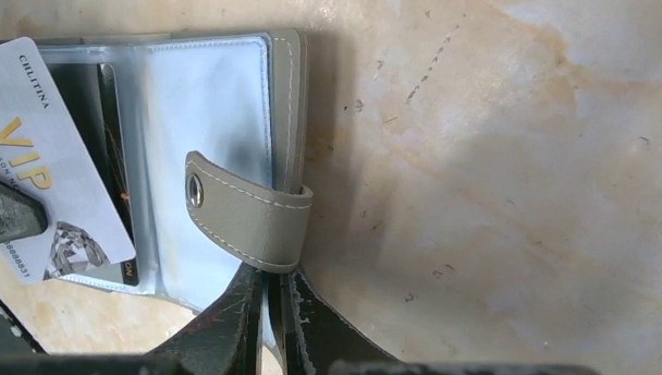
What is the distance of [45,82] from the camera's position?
153 millimetres

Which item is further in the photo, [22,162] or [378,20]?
[22,162]

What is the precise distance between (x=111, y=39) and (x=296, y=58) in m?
0.076

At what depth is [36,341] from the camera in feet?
0.868

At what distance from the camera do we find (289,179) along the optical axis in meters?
0.130

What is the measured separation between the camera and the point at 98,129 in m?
0.163

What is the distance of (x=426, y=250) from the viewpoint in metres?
0.130

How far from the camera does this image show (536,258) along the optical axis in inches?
4.59

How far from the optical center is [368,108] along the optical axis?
5.06 inches

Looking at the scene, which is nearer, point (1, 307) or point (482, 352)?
point (482, 352)

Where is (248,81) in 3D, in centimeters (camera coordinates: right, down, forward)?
(-2.3, -2.9, 13.0)

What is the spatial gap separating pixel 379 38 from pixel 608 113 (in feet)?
0.178

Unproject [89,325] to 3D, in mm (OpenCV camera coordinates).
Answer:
(-124, 71, 229)

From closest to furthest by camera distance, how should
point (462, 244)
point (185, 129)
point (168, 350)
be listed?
point (168, 350), point (462, 244), point (185, 129)

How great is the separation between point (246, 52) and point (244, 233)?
0.161 ft

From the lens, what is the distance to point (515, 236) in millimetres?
118

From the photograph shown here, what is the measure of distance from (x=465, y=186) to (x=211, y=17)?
0.093 meters

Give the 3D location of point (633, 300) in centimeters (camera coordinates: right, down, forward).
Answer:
(6.6, 2.5, 10.9)

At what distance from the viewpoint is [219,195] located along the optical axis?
0.418 feet

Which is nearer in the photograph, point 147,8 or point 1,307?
point 147,8

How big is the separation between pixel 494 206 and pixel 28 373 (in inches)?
4.22

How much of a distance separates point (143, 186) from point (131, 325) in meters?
0.082

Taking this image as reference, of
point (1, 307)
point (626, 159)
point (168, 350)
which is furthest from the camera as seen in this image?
point (1, 307)
